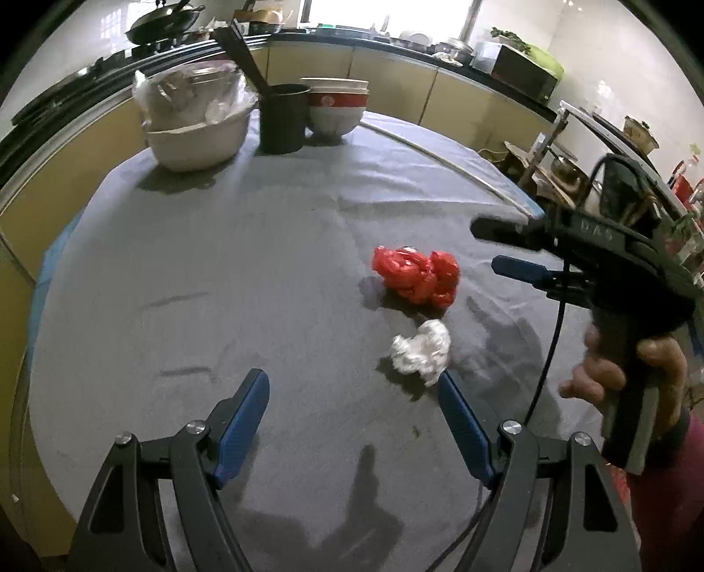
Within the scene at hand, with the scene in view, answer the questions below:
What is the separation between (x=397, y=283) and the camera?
0.764 feet

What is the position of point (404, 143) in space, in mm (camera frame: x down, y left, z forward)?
(-313, -105, 459)

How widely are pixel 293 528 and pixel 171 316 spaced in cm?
19.7

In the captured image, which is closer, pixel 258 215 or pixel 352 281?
pixel 352 281

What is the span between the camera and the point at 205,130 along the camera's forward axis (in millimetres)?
248

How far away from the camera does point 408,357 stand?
194 mm

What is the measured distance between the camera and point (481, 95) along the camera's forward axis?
3.269 ft

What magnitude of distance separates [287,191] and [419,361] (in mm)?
253

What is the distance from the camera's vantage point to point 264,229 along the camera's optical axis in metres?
0.269

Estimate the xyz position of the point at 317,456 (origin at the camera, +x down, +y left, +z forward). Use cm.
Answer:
(10.9, 2.4, 16.9)

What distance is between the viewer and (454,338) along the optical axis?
241 millimetres

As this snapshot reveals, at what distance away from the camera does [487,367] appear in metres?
0.230

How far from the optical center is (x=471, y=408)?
8.8 cm

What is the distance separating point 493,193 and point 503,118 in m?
1.208

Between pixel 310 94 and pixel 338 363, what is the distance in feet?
1.245

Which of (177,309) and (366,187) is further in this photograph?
(366,187)

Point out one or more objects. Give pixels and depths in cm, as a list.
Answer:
- crumpled white wad [423,352]: 19.3 cm
- black pot [282,117]: 31.6 cm
- thin white tube [440,159]: 44.5 cm
- crumpled red plastic bag [416,275]: 22.8 cm
- grey tablecloth [220,264]: 23.7 cm
- pale basin [198,137]: 25.2 cm

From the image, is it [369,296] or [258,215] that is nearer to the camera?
[369,296]
